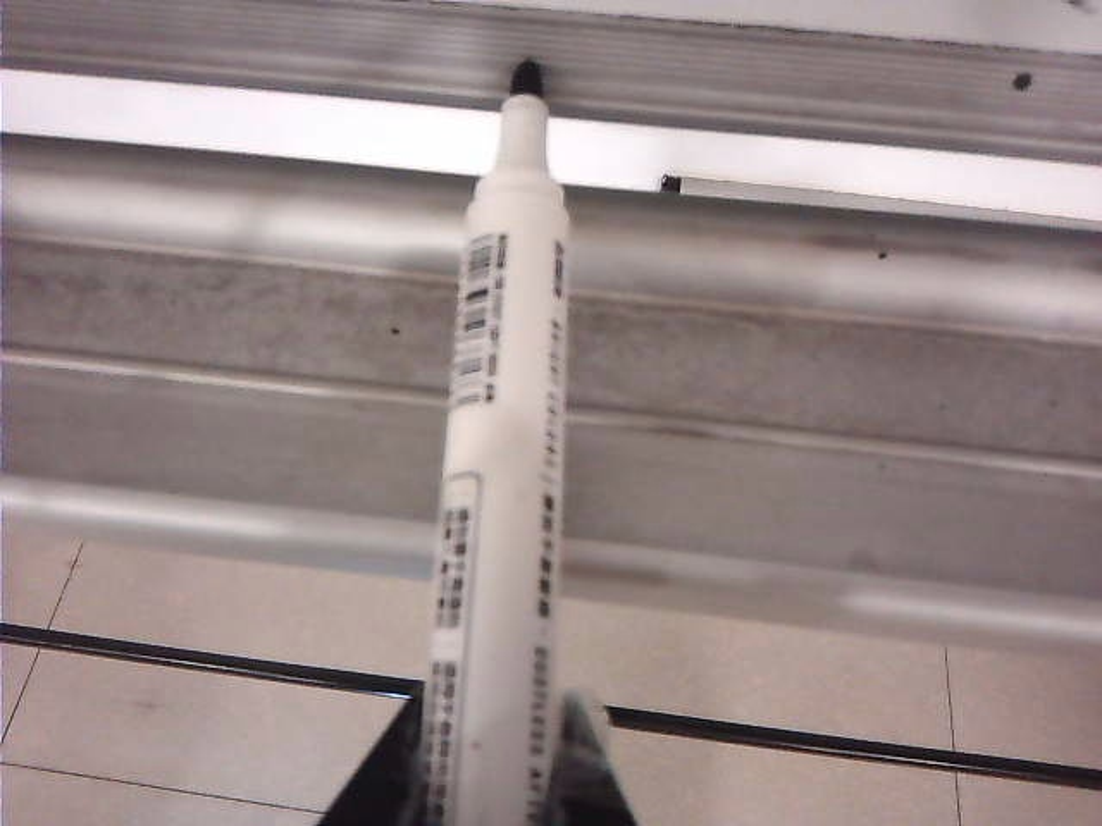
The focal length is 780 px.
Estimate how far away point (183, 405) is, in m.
0.12
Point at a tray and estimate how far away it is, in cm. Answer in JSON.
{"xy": [827, 396], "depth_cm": 12.5}
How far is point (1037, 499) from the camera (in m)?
0.12
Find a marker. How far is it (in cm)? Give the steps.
Pixel: (501, 484)
Endpoints: (442, 456), (563, 461)
Size in pixels = sqrt((563 - 442)^2 + (461 - 456)^2) = 121 px
Physical size ≈ 1.5 cm
Distance from the camera = focal length * physical size / size in pixels = 780 * 1.5 / 121 = 9.7 cm
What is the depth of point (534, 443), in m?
0.09
